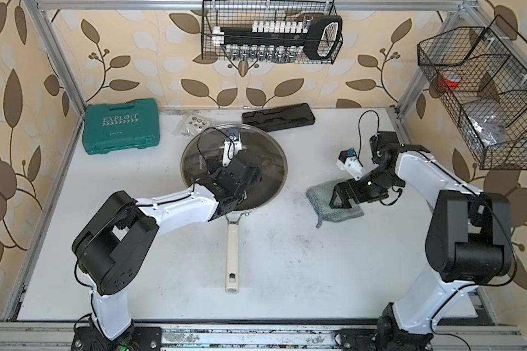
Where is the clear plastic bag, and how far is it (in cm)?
(490, 128), 73.7 cm
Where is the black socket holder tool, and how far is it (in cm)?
(316, 37), 85.1 cm
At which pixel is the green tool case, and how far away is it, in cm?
(134, 122), 112.5 cm
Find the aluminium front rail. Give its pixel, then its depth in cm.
(4, 345), 76.5 cm
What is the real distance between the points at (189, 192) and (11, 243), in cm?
57.7
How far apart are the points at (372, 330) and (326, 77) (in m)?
0.763
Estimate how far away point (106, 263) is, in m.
0.479
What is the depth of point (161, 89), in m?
1.196
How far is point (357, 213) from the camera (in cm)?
95.4
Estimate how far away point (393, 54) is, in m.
1.083
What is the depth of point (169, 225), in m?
0.549
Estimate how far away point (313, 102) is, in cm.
124.4
